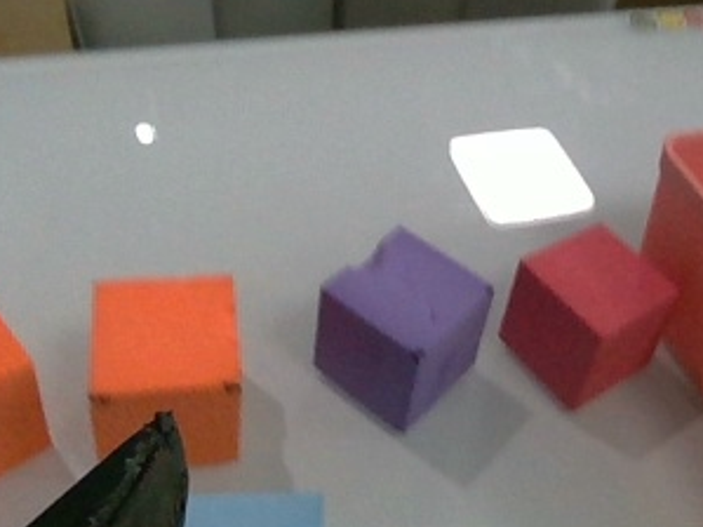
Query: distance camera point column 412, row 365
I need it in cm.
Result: The camera is 41.5 cm from point column 412, row 365.
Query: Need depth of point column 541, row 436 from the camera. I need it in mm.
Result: 462 mm, roughly.
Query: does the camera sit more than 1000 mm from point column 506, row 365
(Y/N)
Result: N
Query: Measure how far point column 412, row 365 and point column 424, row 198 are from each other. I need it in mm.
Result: approx 181 mm
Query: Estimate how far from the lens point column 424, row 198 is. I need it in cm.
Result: It's 57.4 cm away.
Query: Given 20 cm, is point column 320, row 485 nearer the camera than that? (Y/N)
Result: N
